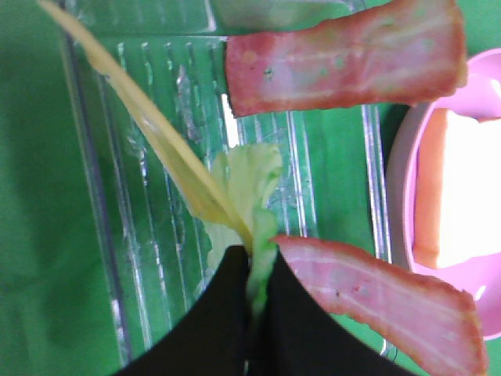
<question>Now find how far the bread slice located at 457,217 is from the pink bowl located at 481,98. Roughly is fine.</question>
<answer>Around 4 inches.</answer>
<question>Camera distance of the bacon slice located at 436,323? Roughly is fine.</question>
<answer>Around 7 inches.</answer>
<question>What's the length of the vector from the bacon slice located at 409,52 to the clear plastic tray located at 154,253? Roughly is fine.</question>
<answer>Around 6 inches.</answer>
